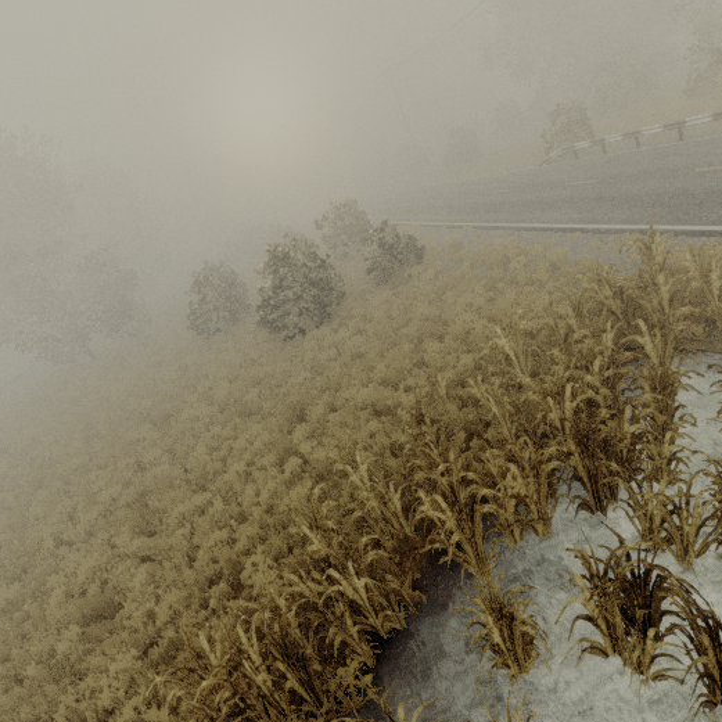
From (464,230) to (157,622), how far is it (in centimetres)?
1965

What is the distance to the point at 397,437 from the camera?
883cm

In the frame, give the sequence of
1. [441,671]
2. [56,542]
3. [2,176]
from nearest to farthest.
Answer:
[441,671] < [56,542] < [2,176]

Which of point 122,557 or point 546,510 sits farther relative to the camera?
point 122,557

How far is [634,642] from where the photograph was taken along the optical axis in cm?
452

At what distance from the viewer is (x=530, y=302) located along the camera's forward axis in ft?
38.7

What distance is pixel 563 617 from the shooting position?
18.6 ft

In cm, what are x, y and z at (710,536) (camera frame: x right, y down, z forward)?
(429, 215, 588)

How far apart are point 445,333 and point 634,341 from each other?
4918 millimetres

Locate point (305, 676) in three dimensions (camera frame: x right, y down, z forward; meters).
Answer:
(-0.63, 3.50, 5.05)

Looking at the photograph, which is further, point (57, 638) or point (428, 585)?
point (57, 638)

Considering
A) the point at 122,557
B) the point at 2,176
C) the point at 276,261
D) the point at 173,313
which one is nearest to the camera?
the point at 122,557

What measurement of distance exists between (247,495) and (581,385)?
6.85 metres

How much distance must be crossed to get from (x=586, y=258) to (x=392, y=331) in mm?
5772

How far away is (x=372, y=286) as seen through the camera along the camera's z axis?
62.6ft

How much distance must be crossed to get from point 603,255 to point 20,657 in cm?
1636

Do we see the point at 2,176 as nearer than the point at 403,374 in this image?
No

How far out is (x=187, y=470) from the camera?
1272 cm

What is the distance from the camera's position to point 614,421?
6143mm

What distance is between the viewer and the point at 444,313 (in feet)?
42.2

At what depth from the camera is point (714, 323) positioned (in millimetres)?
8541

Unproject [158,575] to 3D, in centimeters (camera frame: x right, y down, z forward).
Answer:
(-392, 412, 850)
